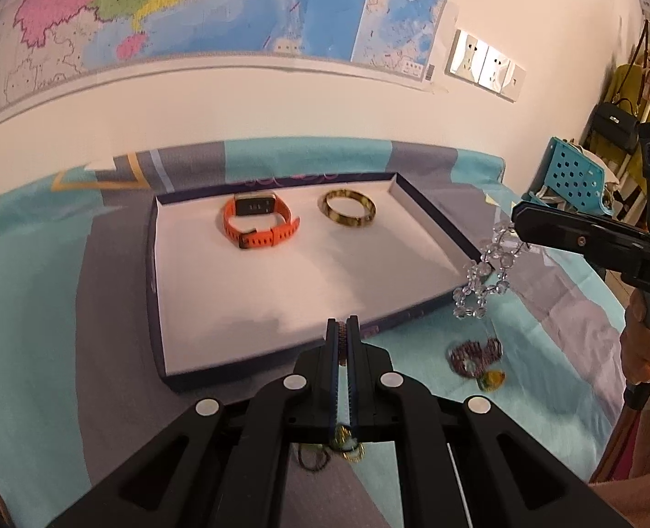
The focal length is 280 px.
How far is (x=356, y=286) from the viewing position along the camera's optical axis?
0.243 metres

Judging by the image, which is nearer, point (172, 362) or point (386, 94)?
point (172, 362)

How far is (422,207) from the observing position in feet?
1.064

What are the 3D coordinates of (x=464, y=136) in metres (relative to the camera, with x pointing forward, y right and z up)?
(0.474, 0.278, 0.256)

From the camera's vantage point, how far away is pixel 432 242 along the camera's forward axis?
309mm

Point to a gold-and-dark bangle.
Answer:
(349, 208)

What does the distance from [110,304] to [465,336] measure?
0.303m

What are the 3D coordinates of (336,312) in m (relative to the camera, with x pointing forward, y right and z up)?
(0.220, 0.009, -0.038)

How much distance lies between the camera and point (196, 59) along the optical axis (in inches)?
9.01

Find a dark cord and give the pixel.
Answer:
(312,458)

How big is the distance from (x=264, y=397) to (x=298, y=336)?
0.127 m

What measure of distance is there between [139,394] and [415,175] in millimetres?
492

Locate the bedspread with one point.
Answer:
[39, 325]

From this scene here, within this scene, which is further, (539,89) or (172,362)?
(539,89)

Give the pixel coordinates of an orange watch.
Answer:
(258, 224)

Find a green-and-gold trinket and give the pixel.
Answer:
(347, 440)

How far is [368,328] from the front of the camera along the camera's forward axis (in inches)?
7.53

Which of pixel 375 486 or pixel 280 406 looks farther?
pixel 375 486

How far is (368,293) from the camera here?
0.239 meters

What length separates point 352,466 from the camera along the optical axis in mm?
139

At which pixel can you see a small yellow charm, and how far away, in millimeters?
[493, 380], 186 millimeters

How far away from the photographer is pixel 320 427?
67 mm

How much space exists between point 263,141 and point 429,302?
0.273m
